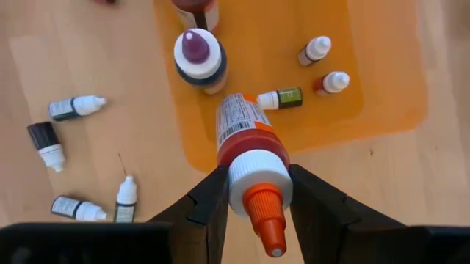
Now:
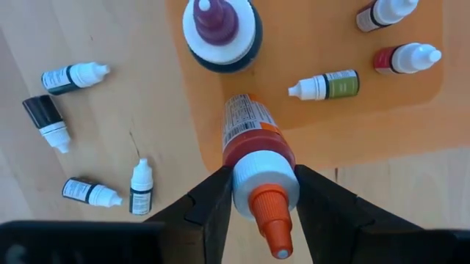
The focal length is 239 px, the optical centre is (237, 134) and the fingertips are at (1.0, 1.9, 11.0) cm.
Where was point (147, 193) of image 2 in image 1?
[131, 207]
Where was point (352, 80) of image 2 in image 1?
[297, 93]
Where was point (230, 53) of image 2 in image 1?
[207, 68]
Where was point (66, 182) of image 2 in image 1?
[55, 199]
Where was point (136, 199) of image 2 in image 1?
[120, 212]
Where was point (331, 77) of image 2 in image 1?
[282, 91]
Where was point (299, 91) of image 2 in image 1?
[259, 102]
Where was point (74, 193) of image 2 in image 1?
[63, 208]
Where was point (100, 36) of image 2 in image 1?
[102, 75]
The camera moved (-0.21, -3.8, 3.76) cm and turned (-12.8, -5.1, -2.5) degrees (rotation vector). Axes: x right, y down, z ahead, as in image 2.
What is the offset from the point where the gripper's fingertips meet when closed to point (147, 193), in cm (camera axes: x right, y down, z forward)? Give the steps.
In image 1: (131, 207)
Lens distortion: small
Without the rotation = (131, 207) rotated by (12.8, 5.1, 2.5) degrees = (157, 146)
Disparity in y = 146 - 193 = -47 px
Pixels from centre = 146 - 134 = 12 px
Depth = (focal length * move down - pixels from centre * move ahead) / disparity = (239 * (-3.8) - 12 * 3.76) / (-47) = (-908.2 - 45.12) / (-47) = -953.32 / (-47) = 20.3 cm
Right of the camera = (x - centre x) * depth / focal length = (147 - 237) * 20.3 / 239 = -7.6 cm
Down from the camera = (y - centre y) * depth / focal length = (193 - 134) * 20.3 / 239 = 5.0 cm
Offset = (right, down, depth) - fingertips = (-7.6, 5.0, 20.3) - (1.0, 1.9, 11.0) = (-8.6, 3.1, 9.3) cm
Is that point where the fingertips would close? no
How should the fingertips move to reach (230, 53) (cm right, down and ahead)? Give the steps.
In image 1: (207, 68)
Lens distortion: small
Without the rotation = (207, 68) rotated by (12.8, 5.1, 2.5) degrees = (231, 5)
Disparity in y = 5 - 53 = -48 px
Pixels from centre = 5 - 134 = -129 px
Depth = (focal length * move down - pixels from centre * move ahead) / disparity = (239 * (-3.8) - (-129) * 3.76) / (-48) = (-908.2 - (-485.04)) / (-48) = -423.16 / (-48) = 8.8 cm
Right of the camera = (x - centre x) * depth / focal length = (230 - 237) * 8.8 / 239 = -0.3 cm
Down from the camera = (y - centre y) * depth / focal length = (53 - 134) * 8.8 / 239 = -3.0 cm
Offset = (right, down, depth) - fingertips = (-0.3, -3.0, 8.8) - (1.0, 1.9, 11.0) = (-1.3, -4.9, -2.2) cm
Is that point where the fingertips would close? no
